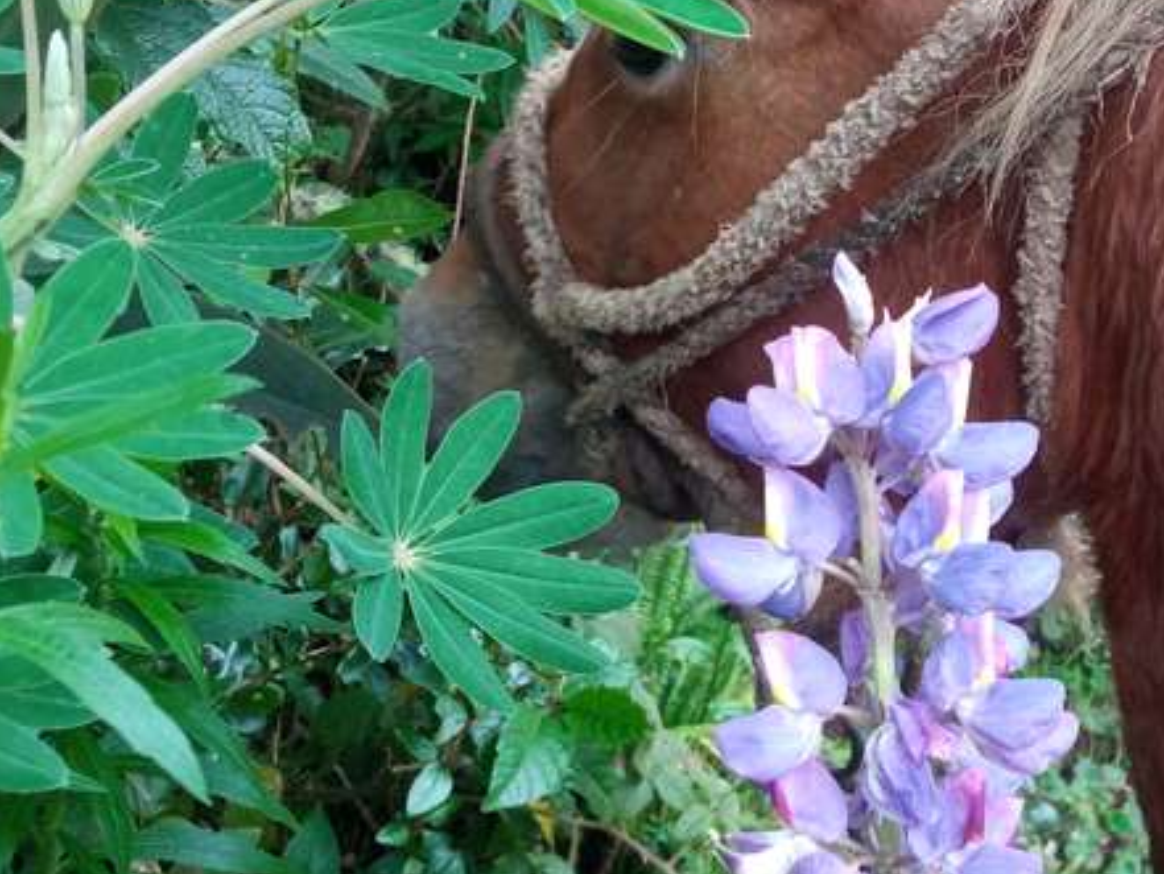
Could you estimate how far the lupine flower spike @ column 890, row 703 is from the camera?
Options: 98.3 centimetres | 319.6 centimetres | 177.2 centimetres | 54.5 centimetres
54.5 centimetres
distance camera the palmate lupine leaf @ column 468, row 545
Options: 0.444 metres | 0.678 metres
0.678 metres
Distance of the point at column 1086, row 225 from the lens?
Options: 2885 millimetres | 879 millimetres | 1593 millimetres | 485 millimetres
879 millimetres
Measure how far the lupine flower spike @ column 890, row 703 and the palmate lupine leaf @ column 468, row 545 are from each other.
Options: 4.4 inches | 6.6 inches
6.6 inches
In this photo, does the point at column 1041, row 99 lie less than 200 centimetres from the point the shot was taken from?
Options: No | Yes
Yes
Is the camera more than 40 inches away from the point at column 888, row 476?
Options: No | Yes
No
